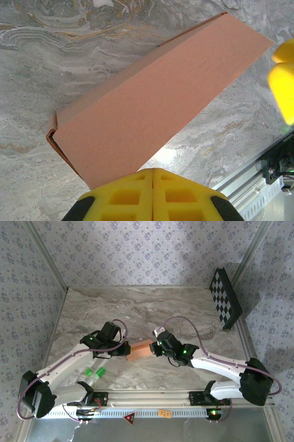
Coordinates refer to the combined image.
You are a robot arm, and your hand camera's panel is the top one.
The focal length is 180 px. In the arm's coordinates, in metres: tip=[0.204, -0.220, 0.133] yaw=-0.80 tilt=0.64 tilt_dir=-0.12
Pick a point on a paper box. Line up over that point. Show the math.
Paper box: pixel (156, 106)
Where the gripper would land: (97, 137)
Error right in the image ≈ 0.006 m
Error up in the image ≈ 0.038 m
Image right, in the arm's axes = (cos(yaw), sin(yaw)) = (cos(-0.80), sin(-0.80)) = (0.697, -0.717)
Image up, in the arm's axes = (-sin(yaw), cos(yaw)) = (0.717, 0.697)
Move = error right * image right + error up * image up = 0.006 * (0.697, -0.717) + 0.038 * (0.717, 0.697) = (0.031, 0.022) m
New position = tip + move = (0.204, -0.220) + (0.031, 0.022) = (0.235, -0.198) m
Length of the move = sqrt(0.031^2 + 0.022^2) = 0.038 m
Lined up to begin with (within 0.02 m)? 0.038 >= 0.02, so no
